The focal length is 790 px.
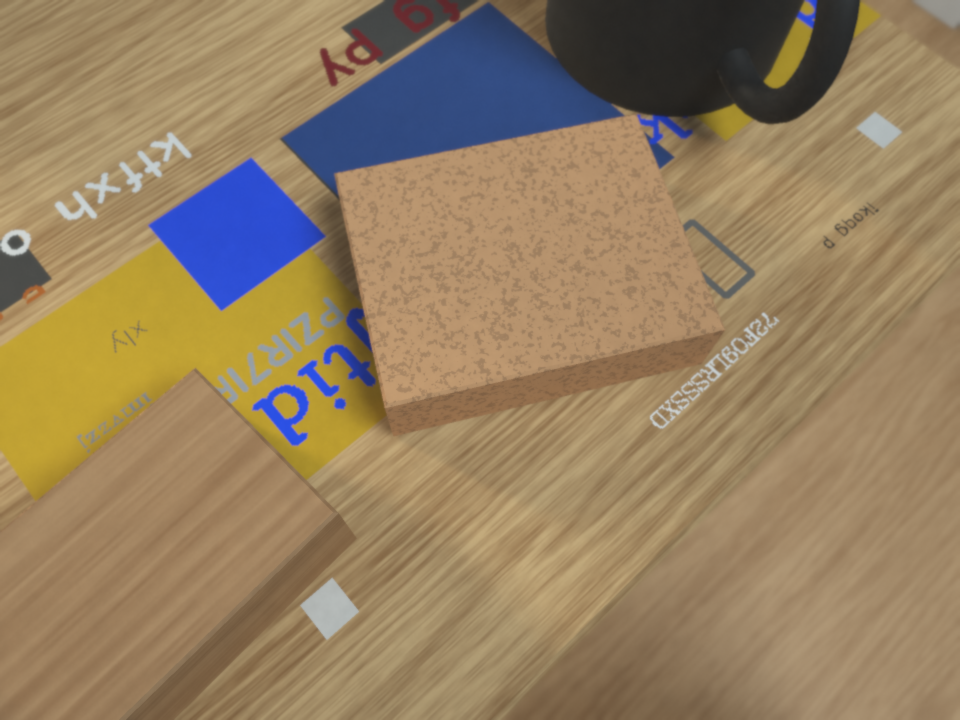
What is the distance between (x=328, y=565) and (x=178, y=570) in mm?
41

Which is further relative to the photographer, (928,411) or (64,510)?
(928,411)

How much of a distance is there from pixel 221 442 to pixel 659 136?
0.168 metres

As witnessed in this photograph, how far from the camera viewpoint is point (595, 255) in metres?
0.212

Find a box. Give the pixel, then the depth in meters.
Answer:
(523, 272), 0.210 meters

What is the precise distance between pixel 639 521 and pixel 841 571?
100.6cm

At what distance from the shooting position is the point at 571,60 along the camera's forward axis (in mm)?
262

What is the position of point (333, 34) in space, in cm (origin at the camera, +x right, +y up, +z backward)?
(-5.1, 11.3, -27.4)

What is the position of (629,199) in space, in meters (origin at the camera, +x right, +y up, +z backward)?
(0.042, 0.045, -0.219)

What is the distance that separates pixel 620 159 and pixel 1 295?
7.30 inches

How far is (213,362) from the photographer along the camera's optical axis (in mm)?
225

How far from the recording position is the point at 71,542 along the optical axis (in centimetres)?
17.3

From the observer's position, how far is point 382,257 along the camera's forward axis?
0.211 m

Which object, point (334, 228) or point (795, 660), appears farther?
point (795, 660)

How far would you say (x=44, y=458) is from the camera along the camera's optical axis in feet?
0.701

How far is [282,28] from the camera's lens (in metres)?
0.275

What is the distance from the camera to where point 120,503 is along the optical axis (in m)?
0.177

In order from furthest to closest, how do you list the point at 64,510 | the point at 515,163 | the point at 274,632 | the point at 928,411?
the point at 928,411 > the point at 515,163 > the point at 274,632 > the point at 64,510
